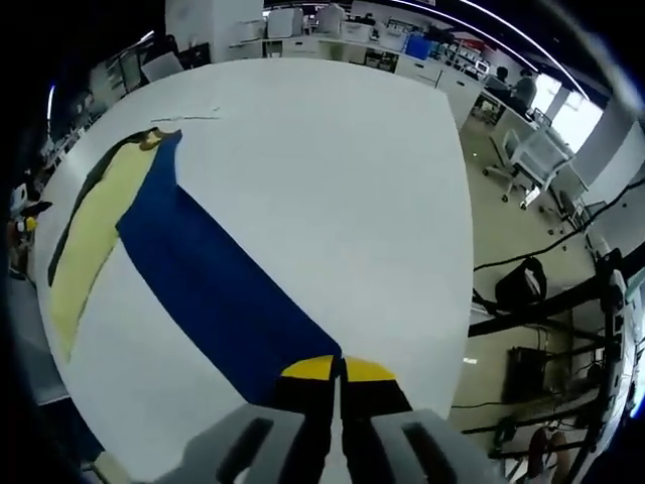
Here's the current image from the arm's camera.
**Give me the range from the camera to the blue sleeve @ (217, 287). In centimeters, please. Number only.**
14.8

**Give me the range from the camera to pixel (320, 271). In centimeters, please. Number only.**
18.2

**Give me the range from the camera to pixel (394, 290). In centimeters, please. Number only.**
18.0

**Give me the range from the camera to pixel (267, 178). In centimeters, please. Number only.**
22.5

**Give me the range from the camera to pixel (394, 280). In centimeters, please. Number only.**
18.5

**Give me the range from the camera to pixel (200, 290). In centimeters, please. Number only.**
14.4

